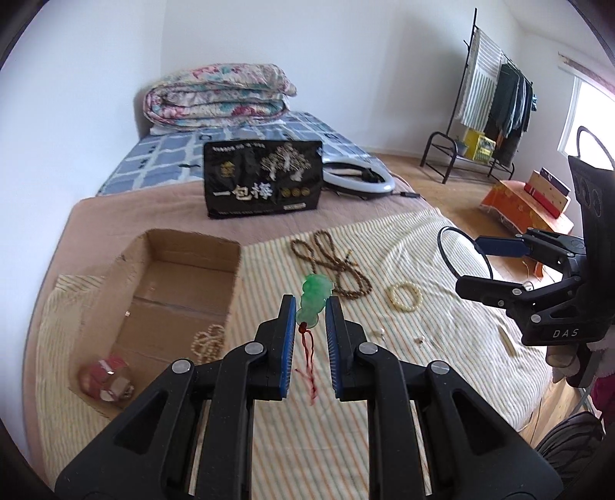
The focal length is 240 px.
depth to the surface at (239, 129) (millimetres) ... 984
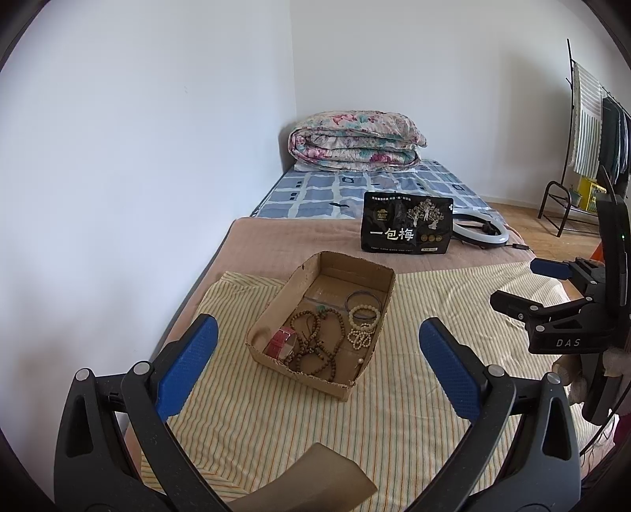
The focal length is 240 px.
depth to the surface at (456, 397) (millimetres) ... 64
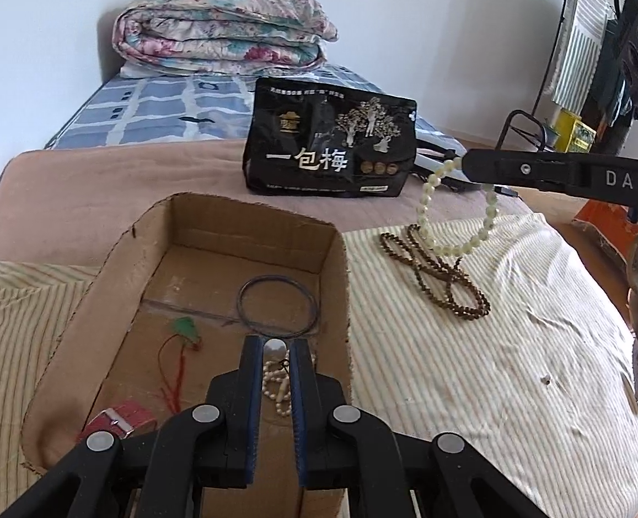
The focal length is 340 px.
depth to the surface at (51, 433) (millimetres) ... 130
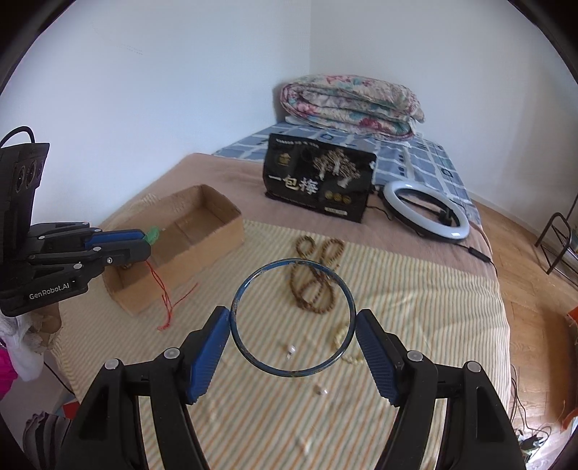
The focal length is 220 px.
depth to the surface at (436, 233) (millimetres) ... 394
